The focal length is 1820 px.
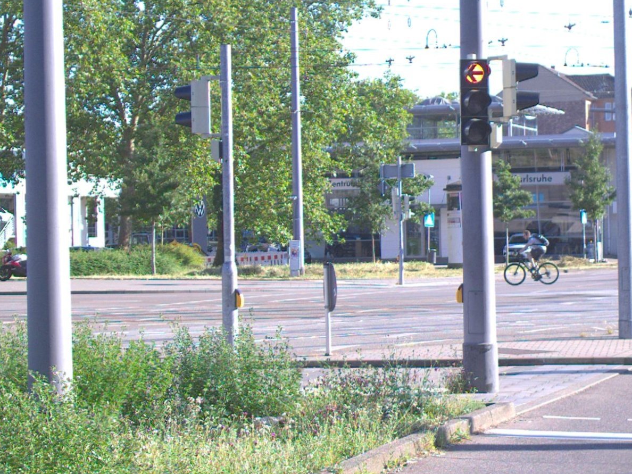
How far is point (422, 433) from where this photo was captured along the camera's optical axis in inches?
497

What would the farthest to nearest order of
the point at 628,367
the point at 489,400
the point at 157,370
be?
the point at 628,367, the point at 489,400, the point at 157,370

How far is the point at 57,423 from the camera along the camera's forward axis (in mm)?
8967

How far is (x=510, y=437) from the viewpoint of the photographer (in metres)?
13.7

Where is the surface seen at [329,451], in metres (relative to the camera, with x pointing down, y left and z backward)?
(1.30, -0.08, -11.14)

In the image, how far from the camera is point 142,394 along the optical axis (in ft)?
43.6

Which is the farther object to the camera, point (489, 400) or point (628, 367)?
point (628, 367)

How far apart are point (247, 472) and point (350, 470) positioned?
2.58 feet

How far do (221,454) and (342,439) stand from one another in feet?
3.04

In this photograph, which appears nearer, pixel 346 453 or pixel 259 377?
pixel 346 453

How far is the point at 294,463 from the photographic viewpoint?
10263 mm

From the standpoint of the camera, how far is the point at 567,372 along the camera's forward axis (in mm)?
19977

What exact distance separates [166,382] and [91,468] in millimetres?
4775

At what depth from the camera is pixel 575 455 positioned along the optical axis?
41.7 feet

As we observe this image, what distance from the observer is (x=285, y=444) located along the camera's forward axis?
484 inches

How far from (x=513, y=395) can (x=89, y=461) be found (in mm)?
8702

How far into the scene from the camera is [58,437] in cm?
894

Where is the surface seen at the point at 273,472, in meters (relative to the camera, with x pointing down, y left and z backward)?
(1.30, 0.24, -10.13)

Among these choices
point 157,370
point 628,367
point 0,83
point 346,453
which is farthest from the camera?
point 0,83

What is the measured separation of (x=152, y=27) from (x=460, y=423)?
6286cm

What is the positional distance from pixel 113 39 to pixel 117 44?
198 centimetres

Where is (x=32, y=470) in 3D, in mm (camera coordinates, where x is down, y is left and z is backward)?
(1143, 1398, -9001)

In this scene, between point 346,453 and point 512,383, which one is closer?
point 346,453
